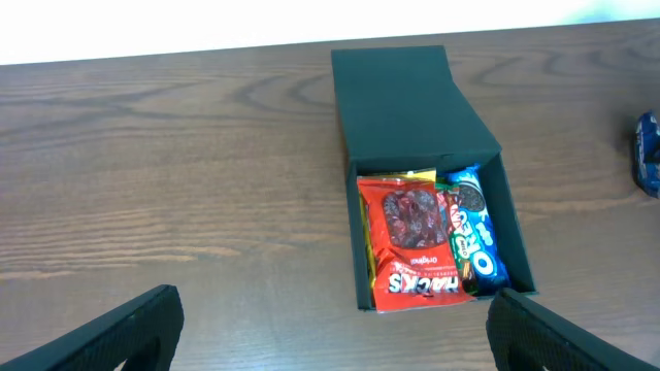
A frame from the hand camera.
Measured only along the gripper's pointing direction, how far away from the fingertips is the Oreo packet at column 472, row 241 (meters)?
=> It's 0.285 meters.
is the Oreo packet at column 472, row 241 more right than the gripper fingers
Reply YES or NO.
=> YES
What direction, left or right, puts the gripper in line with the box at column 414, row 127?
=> Looks like right.
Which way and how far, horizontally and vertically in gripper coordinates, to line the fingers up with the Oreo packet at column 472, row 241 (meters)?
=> Go 0.181 meters right and 0.182 meters down.
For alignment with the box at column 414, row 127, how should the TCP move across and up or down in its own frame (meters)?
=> It's 0.112 meters right and 0.060 meters down.
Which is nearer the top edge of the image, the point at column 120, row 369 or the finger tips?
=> The finger tips are nearer the top of the image than the point at column 120, row 369.
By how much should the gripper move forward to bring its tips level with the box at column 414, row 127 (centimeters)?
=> About 38.2 centimeters along the axis.
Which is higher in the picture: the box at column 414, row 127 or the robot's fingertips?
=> The box at column 414, row 127 is higher in the picture.
